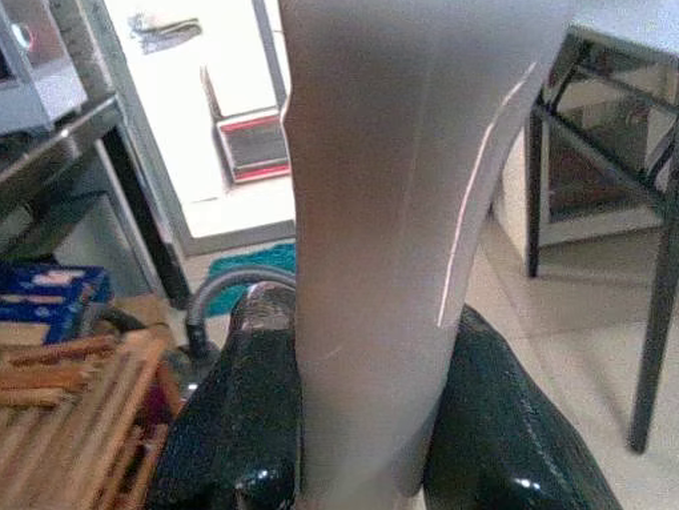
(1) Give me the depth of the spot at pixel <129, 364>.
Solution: Roughly 74.1 cm.
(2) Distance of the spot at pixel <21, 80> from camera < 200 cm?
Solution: yes
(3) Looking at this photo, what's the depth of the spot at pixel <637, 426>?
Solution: Estimated at 90.0 cm.
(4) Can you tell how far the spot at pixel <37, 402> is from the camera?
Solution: The camera is 68.5 cm from the spot at pixel <37, 402>.
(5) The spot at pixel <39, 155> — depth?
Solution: Around 99.2 cm.
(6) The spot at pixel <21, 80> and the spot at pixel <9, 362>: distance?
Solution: Roughly 55.7 cm in a straight line.
